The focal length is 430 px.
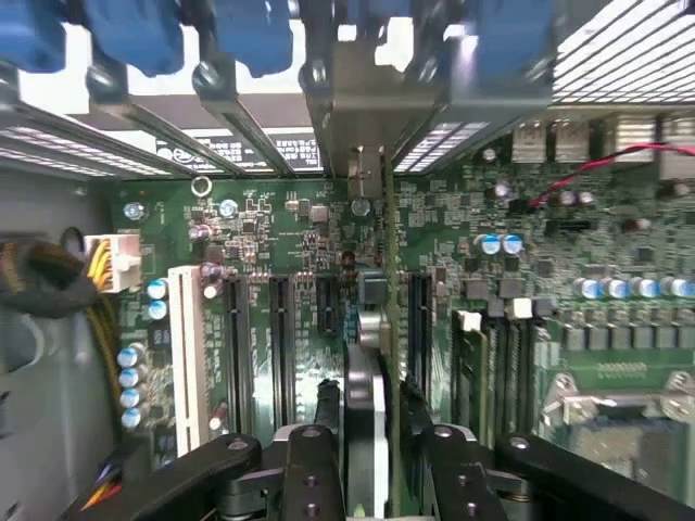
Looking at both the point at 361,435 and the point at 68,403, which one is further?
the point at 68,403

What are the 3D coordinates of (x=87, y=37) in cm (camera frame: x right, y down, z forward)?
(-4.7, -4.1, 7.7)

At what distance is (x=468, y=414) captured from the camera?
19.1 centimetres

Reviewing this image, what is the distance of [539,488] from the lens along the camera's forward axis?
0.295ft

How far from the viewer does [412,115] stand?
8.9 centimetres

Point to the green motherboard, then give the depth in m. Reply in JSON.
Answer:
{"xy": [283, 227], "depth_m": 0.190}

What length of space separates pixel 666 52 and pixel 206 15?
11.1 centimetres

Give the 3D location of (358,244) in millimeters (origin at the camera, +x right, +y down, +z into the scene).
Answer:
(5, -9, 191)

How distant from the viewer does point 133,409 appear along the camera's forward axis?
18.7 cm

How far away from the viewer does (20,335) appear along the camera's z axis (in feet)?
0.47

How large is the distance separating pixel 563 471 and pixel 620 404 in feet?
0.43

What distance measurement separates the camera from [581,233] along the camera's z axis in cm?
19.2

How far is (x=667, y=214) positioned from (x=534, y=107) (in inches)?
6.10

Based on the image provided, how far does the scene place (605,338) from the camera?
0.19 metres

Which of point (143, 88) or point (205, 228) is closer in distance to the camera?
point (143, 88)

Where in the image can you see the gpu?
[367,368]

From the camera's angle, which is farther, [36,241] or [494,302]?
[494,302]

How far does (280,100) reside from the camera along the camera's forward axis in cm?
8.6

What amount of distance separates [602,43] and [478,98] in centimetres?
4.8
